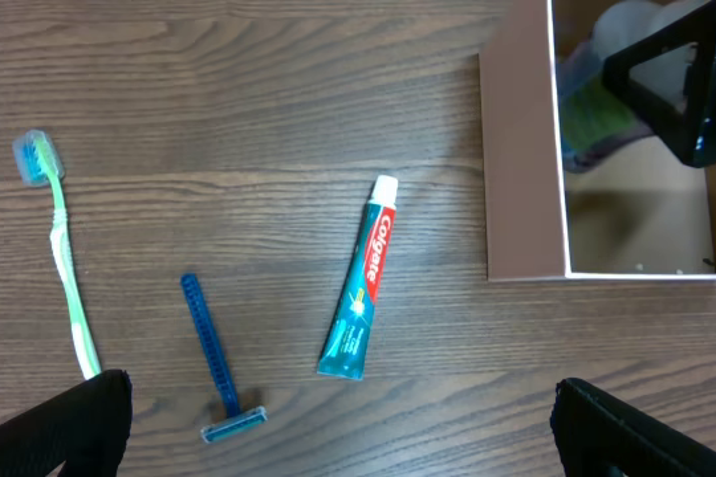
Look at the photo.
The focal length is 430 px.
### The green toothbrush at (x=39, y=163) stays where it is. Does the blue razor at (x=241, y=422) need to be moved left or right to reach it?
left

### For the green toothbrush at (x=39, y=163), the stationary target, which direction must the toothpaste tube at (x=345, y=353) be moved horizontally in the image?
left

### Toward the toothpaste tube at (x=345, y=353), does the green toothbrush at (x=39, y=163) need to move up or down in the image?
down

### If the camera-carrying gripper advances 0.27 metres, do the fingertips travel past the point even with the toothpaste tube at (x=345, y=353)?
yes

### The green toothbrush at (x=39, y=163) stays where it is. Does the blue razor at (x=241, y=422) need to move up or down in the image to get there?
up

